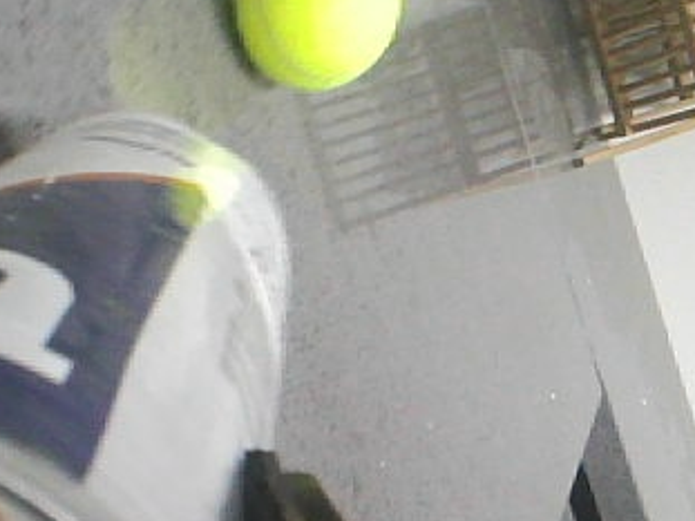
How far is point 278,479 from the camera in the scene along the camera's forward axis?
0.111 meters

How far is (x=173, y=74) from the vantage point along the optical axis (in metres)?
0.346

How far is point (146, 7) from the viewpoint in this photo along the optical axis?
13.27 inches

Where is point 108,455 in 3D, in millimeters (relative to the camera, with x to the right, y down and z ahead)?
(-20, 16, 91)

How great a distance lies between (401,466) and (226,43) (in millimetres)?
188

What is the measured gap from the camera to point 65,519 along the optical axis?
0.079 m

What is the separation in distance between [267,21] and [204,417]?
31.0cm

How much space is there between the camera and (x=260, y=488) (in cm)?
10.8

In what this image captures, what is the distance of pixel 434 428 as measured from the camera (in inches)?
20.29

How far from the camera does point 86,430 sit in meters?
0.091

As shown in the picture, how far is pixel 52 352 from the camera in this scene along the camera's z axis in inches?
3.89

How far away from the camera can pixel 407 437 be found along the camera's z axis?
475 millimetres

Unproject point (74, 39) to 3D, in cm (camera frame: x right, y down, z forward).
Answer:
(-7.4, -6.0, 29.4)

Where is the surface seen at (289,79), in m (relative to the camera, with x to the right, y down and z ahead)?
(-0.022, -0.069, 0.421)
